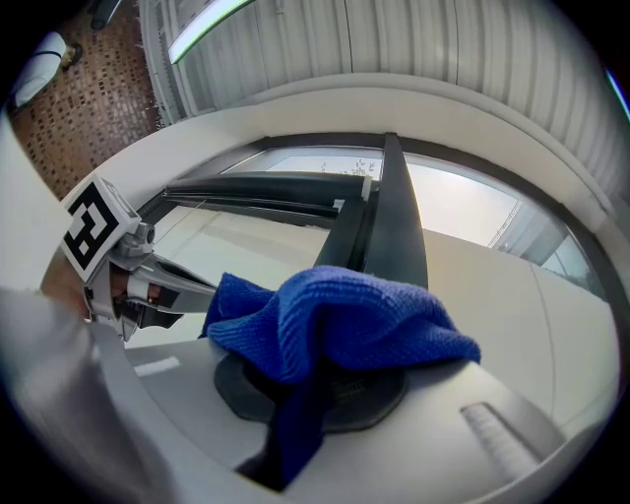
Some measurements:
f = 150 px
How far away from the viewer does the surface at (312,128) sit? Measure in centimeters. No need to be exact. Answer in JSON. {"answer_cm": 88}
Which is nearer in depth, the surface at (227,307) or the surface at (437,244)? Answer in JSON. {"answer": "surface at (227,307)"}
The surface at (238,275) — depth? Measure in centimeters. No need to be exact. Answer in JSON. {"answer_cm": 26}
